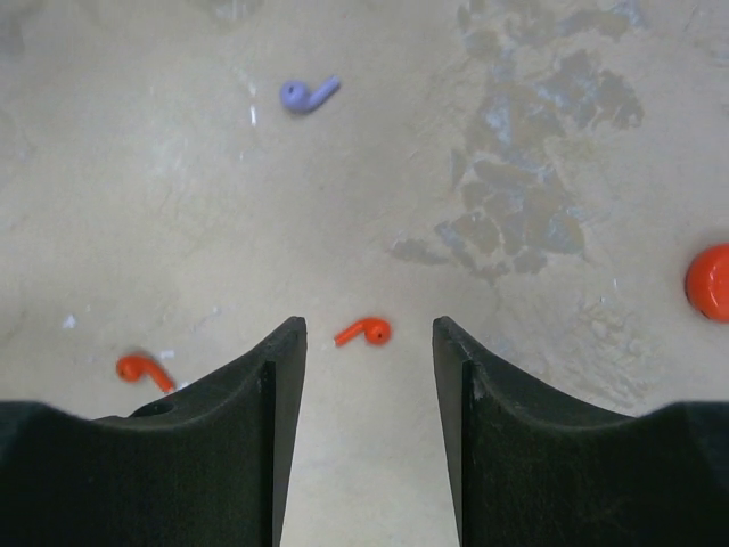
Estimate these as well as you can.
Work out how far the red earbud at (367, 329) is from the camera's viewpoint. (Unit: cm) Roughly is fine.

~25 cm

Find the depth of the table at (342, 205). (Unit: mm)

~252 mm

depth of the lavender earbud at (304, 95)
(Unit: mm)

~236 mm

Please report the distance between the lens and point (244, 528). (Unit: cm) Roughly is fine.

~8 cm

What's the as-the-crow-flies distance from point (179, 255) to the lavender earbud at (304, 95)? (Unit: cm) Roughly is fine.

~11 cm

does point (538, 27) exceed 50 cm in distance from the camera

no

